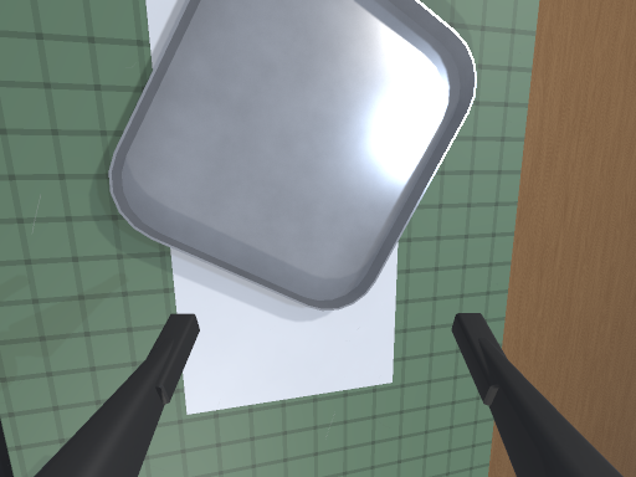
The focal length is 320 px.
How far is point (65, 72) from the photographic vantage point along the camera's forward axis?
262mm

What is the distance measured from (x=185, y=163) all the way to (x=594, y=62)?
1376 millimetres

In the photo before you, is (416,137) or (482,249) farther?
(482,249)

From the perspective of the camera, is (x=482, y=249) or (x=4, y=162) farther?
(x=482, y=249)

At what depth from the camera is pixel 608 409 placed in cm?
139.2

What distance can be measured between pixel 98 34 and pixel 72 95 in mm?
53

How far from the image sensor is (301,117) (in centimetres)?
30.5

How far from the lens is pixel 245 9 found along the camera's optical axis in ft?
0.914

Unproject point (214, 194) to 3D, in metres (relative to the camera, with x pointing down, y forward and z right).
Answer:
(-0.041, 0.301, -0.096)

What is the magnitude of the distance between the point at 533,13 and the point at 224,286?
428 mm

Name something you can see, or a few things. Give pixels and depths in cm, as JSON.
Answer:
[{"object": "tray", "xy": [293, 138], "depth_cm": 30.8}]

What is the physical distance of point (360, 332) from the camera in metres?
0.366

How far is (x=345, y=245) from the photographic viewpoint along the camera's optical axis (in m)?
0.339

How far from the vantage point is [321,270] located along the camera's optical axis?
338 millimetres

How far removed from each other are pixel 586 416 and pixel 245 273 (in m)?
1.760

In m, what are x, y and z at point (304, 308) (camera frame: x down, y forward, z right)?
(0.075, 0.346, -0.014)

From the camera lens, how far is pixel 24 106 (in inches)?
10.26

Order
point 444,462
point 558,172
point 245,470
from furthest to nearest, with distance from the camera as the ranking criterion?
1. point 558,172
2. point 444,462
3. point 245,470
